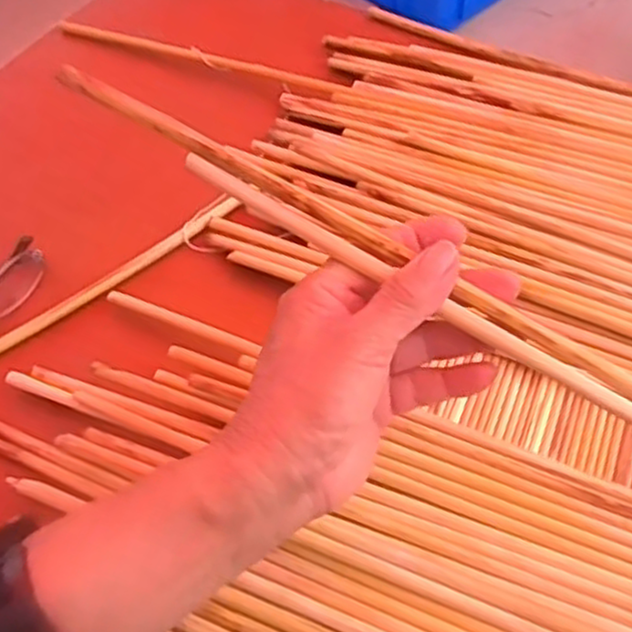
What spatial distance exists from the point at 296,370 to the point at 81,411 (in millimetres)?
222

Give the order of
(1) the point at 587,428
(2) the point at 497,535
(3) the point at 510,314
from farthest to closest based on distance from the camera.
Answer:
(1) the point at 587,428
(2) the point at 497,535
(3) the point at 510,314

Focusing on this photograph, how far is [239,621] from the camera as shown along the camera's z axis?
1.247 ft

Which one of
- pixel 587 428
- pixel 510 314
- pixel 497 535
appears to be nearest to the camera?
pixel 510 314

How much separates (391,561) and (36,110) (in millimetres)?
471

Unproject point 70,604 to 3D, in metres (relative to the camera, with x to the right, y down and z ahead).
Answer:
(-0.086, 0.102, 0.265)

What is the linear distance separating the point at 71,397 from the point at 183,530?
0.715 feet

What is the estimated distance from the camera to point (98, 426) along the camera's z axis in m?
0.458

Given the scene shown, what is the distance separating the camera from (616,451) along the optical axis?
1.420 feet

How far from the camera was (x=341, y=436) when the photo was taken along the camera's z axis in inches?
11.28

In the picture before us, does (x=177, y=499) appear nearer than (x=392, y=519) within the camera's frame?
Yes

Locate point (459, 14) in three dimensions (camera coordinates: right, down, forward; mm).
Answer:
(260, -546, 1298)

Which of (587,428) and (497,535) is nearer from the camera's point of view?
(497,535)

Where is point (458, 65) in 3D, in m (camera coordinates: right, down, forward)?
(0.127, -0.223, 0.639)

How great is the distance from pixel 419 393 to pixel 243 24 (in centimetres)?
55.7

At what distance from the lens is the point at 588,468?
1.404ft

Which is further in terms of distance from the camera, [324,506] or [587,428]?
[587,428]

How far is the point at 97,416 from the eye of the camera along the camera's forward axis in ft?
1.510

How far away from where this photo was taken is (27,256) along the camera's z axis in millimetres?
542

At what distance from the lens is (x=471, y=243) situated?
1.681ft

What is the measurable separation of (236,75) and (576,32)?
2.984 feet

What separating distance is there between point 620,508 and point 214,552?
9.74 inches

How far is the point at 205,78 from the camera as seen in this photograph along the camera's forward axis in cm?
65.9
